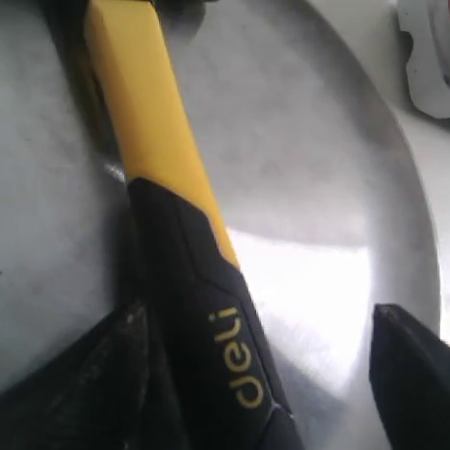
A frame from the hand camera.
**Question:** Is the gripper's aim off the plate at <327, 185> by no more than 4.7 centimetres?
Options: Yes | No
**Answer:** Yes

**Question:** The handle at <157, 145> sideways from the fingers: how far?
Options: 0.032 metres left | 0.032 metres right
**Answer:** 0.032 metres left

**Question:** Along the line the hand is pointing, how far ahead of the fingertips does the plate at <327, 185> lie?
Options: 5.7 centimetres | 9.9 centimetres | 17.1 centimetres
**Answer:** 9.9 centimetres

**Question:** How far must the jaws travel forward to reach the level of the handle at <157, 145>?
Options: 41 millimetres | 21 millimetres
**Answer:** 41 millimetres

